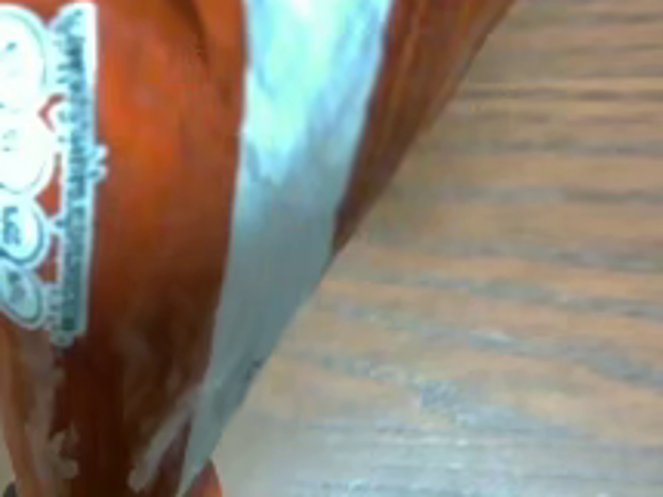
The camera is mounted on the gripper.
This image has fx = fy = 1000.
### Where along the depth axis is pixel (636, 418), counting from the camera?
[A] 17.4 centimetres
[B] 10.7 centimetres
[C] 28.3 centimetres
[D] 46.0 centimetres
C

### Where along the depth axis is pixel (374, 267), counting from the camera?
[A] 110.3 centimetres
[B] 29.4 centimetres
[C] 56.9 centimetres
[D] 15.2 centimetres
B

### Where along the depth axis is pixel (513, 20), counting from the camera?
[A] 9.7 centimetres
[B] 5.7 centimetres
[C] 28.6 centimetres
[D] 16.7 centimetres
C

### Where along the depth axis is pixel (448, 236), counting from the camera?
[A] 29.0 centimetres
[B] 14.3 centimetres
A

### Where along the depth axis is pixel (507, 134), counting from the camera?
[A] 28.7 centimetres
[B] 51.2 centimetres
A

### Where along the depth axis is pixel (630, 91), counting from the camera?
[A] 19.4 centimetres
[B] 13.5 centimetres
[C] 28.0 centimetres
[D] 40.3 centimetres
C

